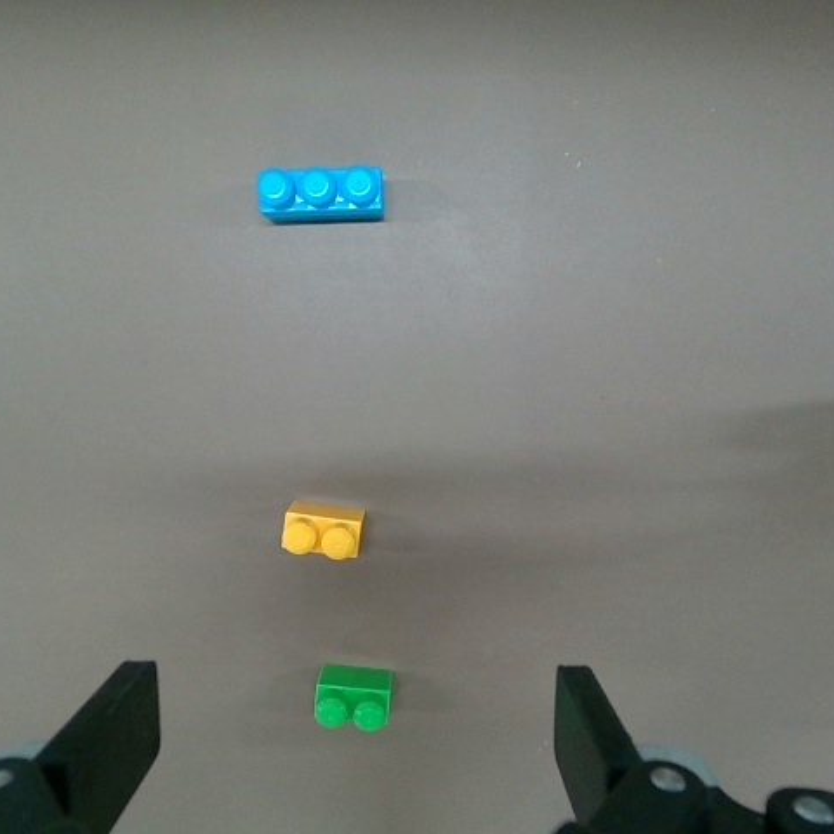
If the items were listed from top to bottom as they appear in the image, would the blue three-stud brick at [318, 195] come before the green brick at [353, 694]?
Yes.
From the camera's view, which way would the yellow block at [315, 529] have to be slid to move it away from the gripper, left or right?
Left.
